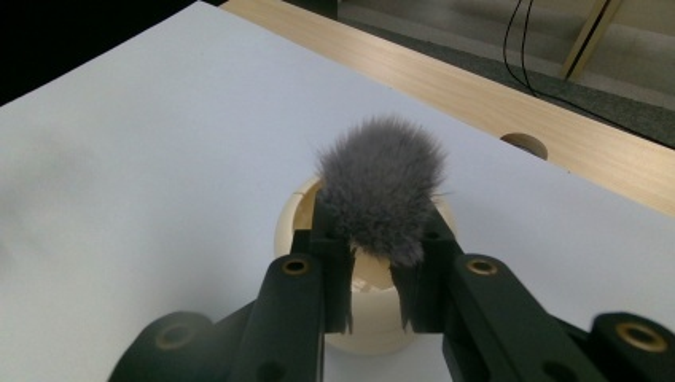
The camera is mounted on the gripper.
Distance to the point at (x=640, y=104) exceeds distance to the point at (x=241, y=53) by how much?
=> 773 millimeters.
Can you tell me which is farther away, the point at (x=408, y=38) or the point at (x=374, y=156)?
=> The point at (x=408, y=38).
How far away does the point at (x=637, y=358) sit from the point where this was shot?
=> 48 millimeters.
